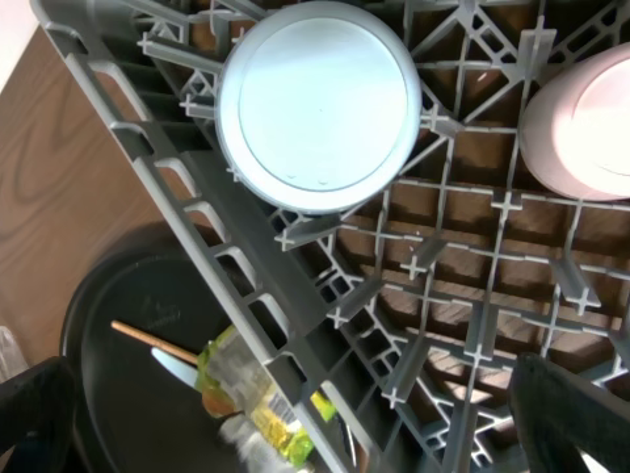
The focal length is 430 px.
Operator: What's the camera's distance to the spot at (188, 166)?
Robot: Roughly 31.2 cm.
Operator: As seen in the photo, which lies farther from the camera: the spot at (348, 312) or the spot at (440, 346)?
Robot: The spot at (440, 346) is more distant.
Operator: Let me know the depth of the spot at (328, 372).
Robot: Estimated at 29.0 cm.
